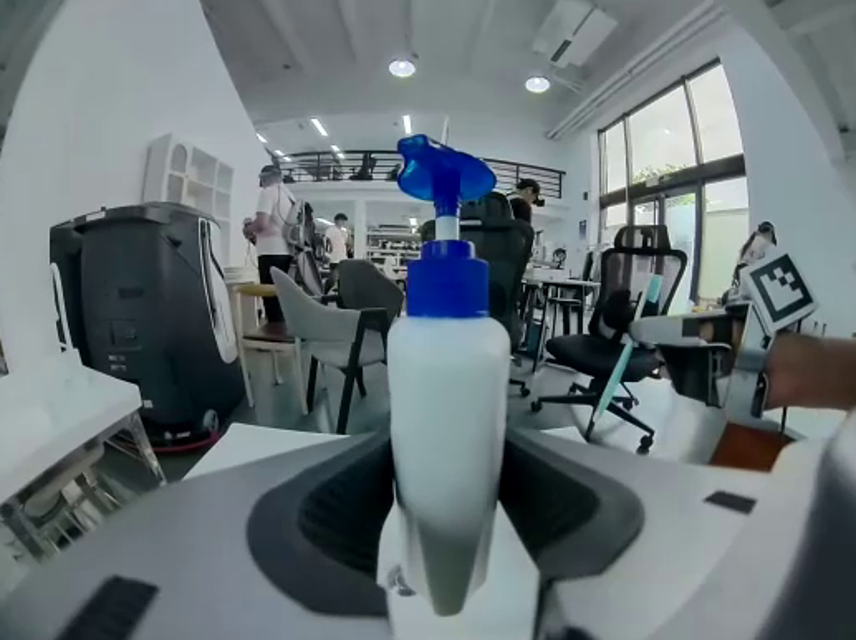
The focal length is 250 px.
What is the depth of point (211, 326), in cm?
95.0
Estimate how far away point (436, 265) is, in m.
0.090
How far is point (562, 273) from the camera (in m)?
1.869
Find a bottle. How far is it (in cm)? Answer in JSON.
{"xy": [449, 354], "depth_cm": 8.2}
